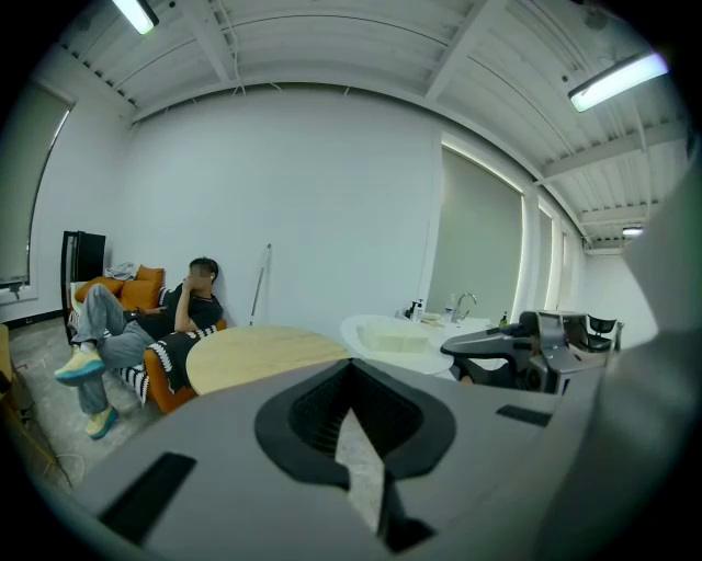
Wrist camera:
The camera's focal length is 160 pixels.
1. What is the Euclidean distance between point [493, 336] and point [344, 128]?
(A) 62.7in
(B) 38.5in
A
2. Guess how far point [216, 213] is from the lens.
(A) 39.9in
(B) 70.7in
A
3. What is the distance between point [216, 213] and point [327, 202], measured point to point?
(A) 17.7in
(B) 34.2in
B
